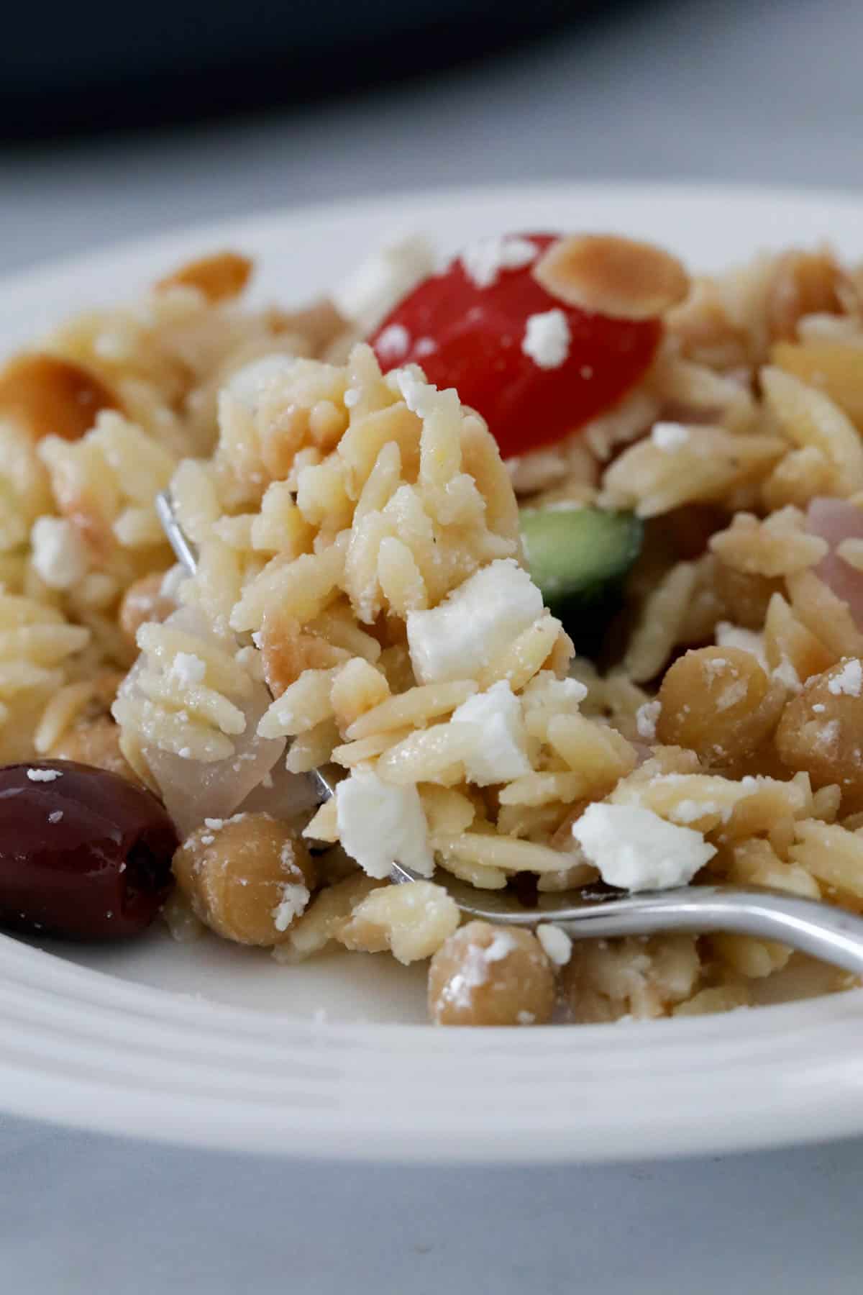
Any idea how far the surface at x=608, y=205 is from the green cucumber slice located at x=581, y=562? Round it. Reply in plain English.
They're about 9 cm apart.
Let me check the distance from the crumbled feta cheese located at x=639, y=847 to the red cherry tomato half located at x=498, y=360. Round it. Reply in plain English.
~6 cm
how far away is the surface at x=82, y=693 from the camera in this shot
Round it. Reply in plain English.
Depth: 19 cm.
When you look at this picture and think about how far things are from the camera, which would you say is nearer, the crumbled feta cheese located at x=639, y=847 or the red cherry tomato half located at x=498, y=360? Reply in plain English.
Closer: the crumbled feta cheese
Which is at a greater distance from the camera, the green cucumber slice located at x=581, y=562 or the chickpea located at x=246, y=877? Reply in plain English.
It's the green cucumber slice.
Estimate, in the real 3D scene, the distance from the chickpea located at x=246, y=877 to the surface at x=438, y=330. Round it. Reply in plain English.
approx 6 cm
